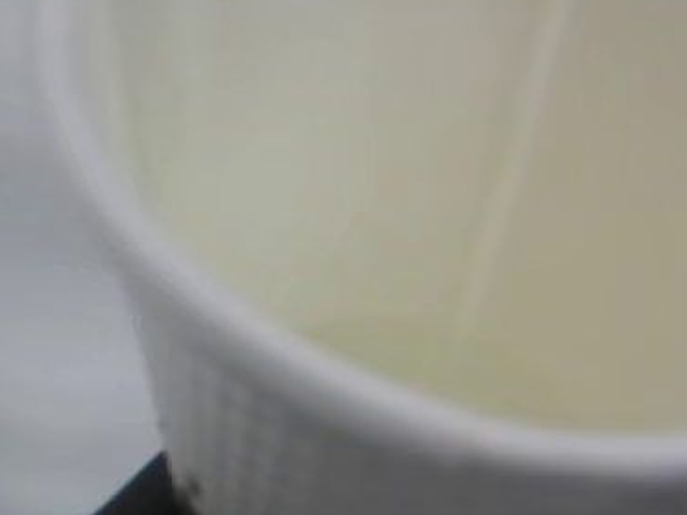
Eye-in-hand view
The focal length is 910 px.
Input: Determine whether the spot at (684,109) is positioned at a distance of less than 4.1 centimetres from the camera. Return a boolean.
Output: False
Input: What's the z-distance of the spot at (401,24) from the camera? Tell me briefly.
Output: Around 11.3 centimetres.
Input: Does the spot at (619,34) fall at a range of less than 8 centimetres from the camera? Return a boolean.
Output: False
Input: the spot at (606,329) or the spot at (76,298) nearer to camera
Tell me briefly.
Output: The spot at (606,329) sits closer.
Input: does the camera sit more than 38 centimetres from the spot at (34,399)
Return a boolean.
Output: False
